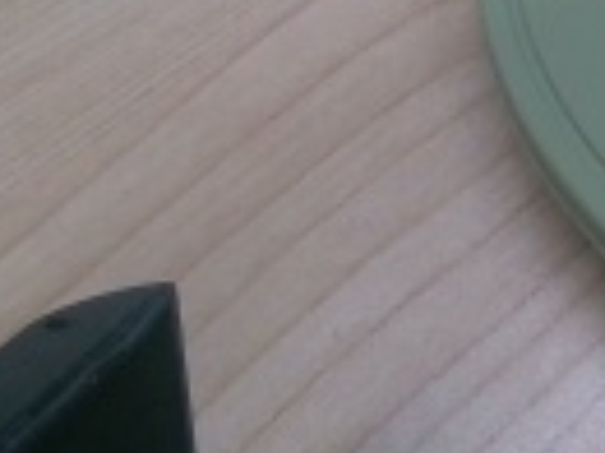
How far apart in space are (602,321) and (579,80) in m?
0.03

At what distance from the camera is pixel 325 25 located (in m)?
0.16

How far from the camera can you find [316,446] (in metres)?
0.12

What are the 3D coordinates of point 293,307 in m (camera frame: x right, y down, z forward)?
(-0.001, 0.010, 0.133)

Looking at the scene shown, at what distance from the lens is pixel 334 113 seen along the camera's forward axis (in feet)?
0.48

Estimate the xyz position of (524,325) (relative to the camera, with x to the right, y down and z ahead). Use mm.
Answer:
(27, 12, 123)

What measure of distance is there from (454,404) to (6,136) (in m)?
0.08

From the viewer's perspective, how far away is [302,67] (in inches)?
6.05

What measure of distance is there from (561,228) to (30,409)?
0.08m

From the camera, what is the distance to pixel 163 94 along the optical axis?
15.7 centimetres

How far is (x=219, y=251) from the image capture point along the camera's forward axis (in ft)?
0.46

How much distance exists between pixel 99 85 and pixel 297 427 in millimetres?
65

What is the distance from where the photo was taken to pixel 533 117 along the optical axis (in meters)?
0.12

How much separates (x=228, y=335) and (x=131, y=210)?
2.5 cm

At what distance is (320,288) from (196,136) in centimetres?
3.3

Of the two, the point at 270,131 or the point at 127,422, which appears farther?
the point at 270,131

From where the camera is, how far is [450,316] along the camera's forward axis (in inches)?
4.97

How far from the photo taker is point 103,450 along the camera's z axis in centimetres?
7.8

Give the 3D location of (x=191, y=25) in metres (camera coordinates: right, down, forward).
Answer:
(-0.016, -0.031, 0.163)

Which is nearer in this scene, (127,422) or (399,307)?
(127,422)
